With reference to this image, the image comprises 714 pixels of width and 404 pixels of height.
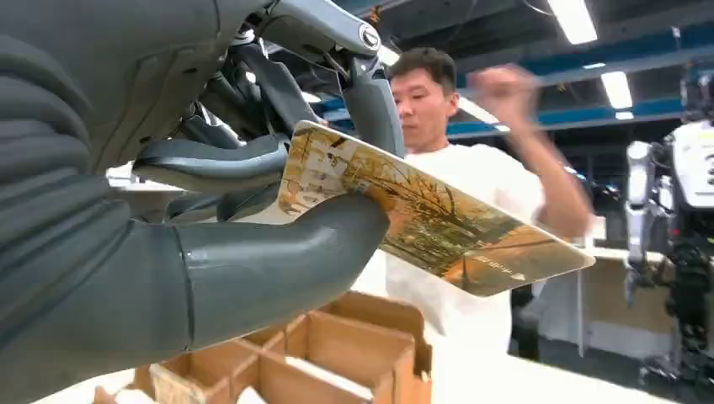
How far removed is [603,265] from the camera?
4.586 feet

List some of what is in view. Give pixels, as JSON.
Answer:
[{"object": "card", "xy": [438, 215]}, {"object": "box", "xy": [337, 353]}]

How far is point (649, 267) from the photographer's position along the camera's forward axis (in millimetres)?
1064

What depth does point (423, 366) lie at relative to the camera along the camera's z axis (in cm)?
30.7

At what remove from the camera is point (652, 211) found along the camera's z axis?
108.8 cm

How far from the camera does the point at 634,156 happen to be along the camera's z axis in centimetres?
110.5

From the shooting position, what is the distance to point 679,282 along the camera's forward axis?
0.985 m

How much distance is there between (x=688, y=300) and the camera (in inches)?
38.16
